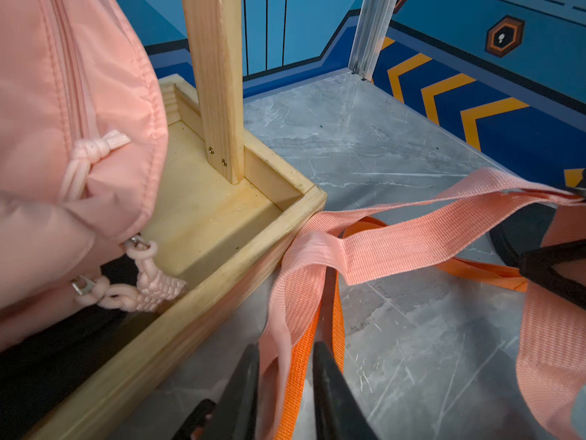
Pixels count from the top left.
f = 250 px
Question: Along the viewing direction, how far away is pixel 494,35? A rough figure will do. Reply in plain English.
Answer: Estimated at 36 cm.

Question: Which is farther from the spot the photo was taken from, pixel 310,299 or pixel 101,239? Reply in plain English.
Answer: The more distant is pixel 310,299.

Question: Can you tell me whether pixel 482,125 or pixel 217,93 is closer to the camera? Reply in plain English.
Answer: Pixel 217,93 is in front.

Question: From this vantage point, how far off is pixel 380,178? A rough figure will do. Reply in plain English.
Answer: That's 32 cm.

Question: Checking: how far is pixel 562,277 from my camera right now? A rough figure will do. Reply in plain English.
Answer: 15 cm, roughly.

Question: What's the spatial distance between pixel 217,93 and pixel 562,277? A rough figure will do. Reply in plain English.
Answer: Just about 26 cm.

